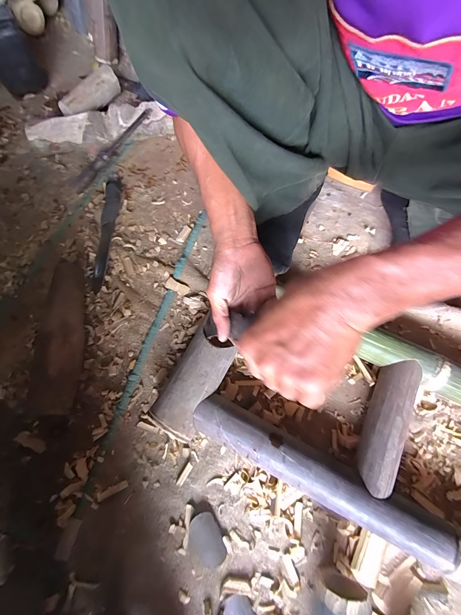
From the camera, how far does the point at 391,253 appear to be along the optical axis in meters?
0.202

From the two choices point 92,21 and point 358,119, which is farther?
point 92,21

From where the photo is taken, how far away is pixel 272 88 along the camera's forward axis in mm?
202

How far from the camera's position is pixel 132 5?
5.79 inches

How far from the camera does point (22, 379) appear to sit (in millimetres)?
468

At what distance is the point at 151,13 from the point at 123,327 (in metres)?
0.435

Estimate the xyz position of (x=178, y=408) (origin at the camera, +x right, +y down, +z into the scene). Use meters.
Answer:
(-0.073, 0.142, 0.386)

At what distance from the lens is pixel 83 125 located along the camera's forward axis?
0.596 metres

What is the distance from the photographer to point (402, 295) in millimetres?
207

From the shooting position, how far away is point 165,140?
2.078 feet

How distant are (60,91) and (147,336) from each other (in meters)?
0.713

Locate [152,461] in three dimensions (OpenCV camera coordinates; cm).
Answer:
(-12.3, 24.2, 43.0)

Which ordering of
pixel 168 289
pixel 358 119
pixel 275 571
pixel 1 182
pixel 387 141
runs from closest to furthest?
pixel 358 119 → pixel 387 141 → pixel 275 571 → pixel 168 289 → pixel 1 182

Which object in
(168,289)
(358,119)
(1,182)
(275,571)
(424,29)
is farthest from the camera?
(1,182)

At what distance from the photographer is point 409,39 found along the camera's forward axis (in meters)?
0.167

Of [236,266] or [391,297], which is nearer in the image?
[391,297]

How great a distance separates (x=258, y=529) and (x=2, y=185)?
827mm

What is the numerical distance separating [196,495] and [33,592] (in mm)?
236

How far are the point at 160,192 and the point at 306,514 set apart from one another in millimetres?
651

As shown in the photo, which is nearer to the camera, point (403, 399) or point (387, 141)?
point (387, 141)

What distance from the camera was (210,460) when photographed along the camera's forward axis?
17.04 inches

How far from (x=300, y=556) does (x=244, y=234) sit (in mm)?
458

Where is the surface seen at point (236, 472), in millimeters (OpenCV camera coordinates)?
(10, 256, 427)
